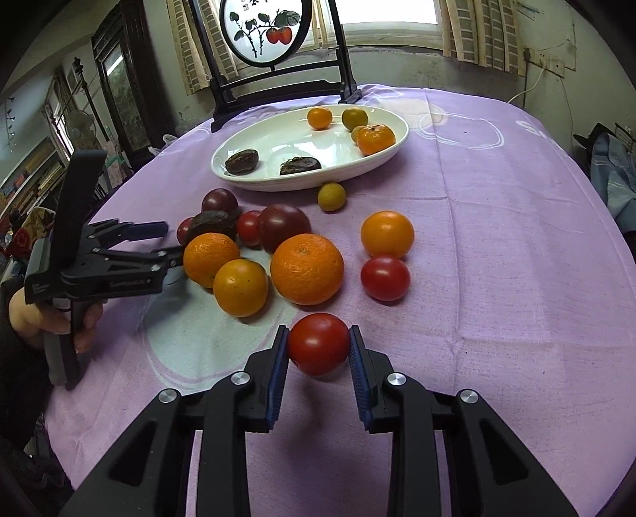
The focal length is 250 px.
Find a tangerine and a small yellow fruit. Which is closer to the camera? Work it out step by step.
Tangerine: at (308, 266), depth ~ 13.7 cm
Small yellow fruit: at (332, 196), depth ~ 20.3 cm
Comparison: 13.7 < 20.3
Closer to the camera: tangerine
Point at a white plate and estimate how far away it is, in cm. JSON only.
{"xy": [281, 137], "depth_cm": 34.1}
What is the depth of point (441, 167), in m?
0.231
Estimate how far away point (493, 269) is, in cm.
14.4
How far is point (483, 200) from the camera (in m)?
0.187
